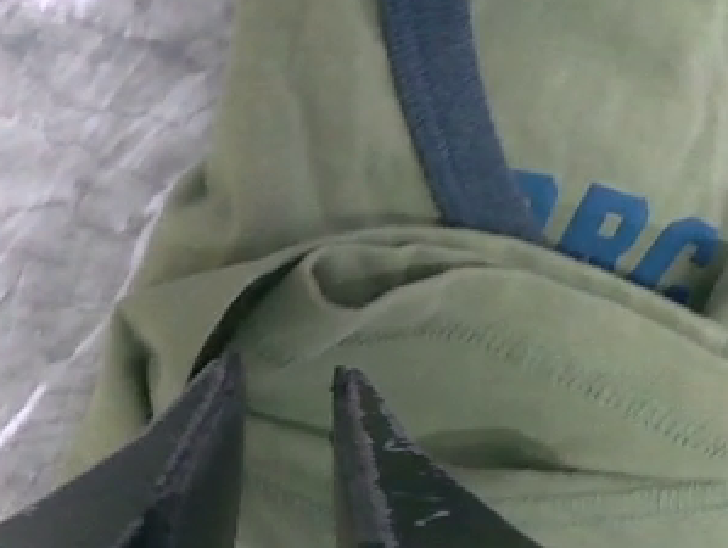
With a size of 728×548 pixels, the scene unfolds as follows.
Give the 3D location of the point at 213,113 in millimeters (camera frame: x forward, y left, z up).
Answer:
(184, 29, 31)

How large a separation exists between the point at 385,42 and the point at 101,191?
6.1 centimetres

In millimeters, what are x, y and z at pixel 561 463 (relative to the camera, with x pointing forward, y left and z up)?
(214, -44, -42)

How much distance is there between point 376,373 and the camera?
0.651 ft

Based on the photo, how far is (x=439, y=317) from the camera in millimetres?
193

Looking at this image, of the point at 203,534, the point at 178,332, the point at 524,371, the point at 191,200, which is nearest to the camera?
the point at 203,534

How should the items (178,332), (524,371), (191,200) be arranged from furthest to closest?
(524,371)
(191,200)
(178,332)

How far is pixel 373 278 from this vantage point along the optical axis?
6.96 inches

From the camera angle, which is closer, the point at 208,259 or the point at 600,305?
the point at 208,259

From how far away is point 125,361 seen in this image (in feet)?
0.550

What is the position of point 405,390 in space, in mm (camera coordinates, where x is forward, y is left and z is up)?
(204, -9, -25)

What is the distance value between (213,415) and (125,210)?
0.259 ft

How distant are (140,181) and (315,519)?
3.02 inches

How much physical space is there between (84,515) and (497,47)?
0.135m

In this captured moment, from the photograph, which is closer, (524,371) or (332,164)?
(332,164)

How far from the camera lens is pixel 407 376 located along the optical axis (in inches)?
7.94

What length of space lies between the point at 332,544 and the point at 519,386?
5.2 cm

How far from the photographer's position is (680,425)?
205 mm

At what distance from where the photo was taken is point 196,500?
0.304 feet

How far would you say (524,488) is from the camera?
20.8 centimetres

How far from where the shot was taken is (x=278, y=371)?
0.183 m

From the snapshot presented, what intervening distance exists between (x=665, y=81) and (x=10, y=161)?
0.139 m

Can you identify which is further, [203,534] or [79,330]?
[79,330]
